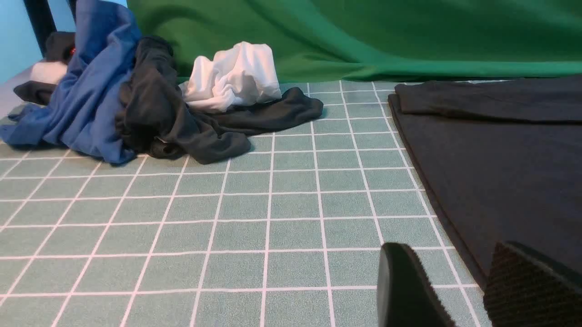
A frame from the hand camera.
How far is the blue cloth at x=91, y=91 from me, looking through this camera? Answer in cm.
Approximately 49.4 centimetres
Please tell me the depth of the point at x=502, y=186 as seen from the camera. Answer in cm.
Approximately 39.9 centimetres
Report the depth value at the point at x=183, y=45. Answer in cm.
Approximately 63.8 centimetres
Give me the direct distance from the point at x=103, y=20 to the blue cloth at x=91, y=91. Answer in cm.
Approximately 10.9 centimetres
